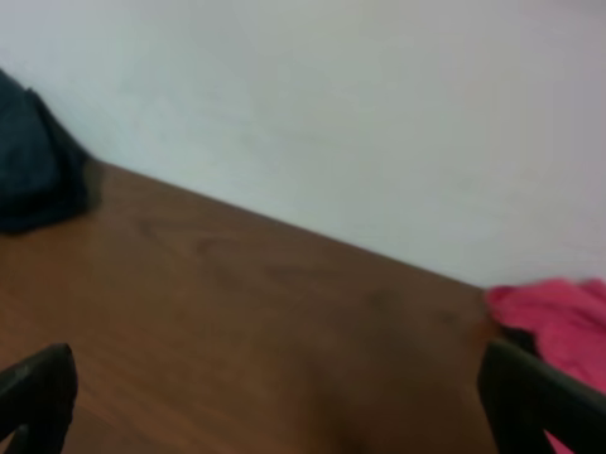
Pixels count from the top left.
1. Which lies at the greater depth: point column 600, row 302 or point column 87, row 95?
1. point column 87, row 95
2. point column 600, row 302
1.
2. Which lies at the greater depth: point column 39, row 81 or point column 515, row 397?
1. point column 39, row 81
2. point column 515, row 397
1.
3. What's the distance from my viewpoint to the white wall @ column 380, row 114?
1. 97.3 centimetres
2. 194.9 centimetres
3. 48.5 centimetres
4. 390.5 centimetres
3.
